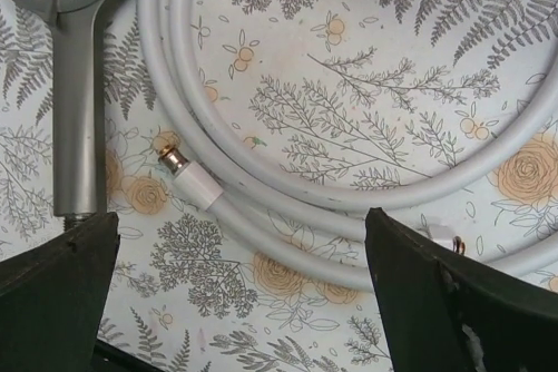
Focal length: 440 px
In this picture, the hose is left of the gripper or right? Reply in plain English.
Looks like right.
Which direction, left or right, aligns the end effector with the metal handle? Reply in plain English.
It's left for the metal handle.
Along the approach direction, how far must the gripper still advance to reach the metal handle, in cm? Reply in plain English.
Around 12.6 centimetres to go.
